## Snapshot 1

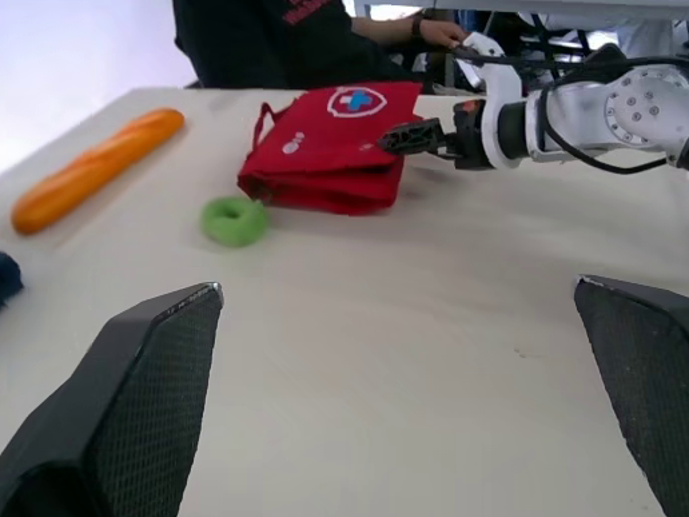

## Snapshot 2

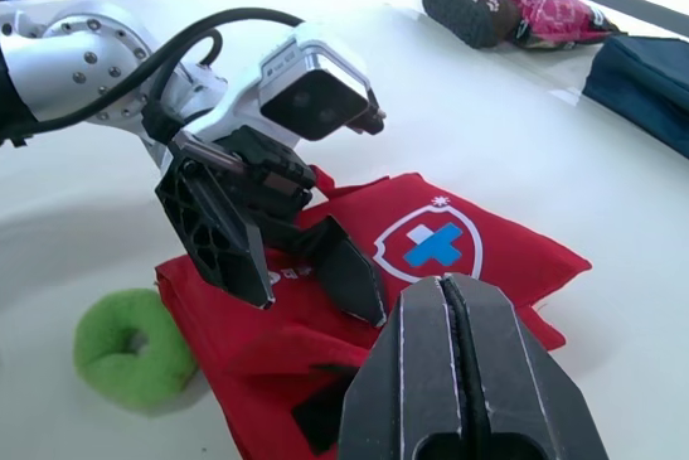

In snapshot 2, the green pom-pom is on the left.
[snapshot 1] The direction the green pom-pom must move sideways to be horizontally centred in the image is right.
